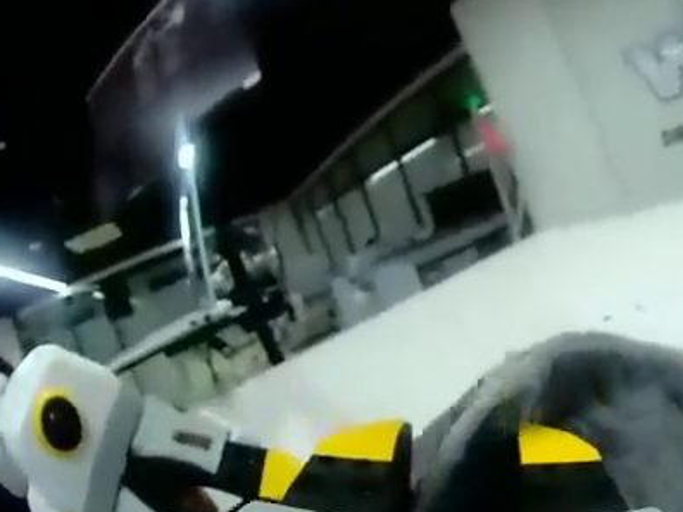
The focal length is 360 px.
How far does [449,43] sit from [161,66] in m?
3.487

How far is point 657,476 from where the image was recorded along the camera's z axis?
0.093m

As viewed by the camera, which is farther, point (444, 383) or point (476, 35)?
point (476, 35)

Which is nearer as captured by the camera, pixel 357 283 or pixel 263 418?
pixel 263 418

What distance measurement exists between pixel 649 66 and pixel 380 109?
131.68 inches

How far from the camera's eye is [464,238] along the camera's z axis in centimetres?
238.1

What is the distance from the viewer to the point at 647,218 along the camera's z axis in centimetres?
55.3

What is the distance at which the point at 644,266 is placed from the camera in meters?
0.334

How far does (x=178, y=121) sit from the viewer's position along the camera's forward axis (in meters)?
0.589

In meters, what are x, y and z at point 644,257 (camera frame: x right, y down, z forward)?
(0.398, 0.003, 0.364)

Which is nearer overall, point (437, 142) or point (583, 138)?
point (583, 138)

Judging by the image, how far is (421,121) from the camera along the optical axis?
12.978 ft

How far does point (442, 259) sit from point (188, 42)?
6.543ft

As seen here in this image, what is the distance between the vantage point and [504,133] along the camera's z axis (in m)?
2.527

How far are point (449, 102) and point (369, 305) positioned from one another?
97.30 inches

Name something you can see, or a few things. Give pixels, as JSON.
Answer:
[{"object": "towel", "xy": [630, 405]}]

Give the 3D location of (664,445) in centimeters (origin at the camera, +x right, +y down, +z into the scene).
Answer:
(14.3, 9.4, 10.3)

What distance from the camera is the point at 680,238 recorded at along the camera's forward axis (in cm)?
35.2
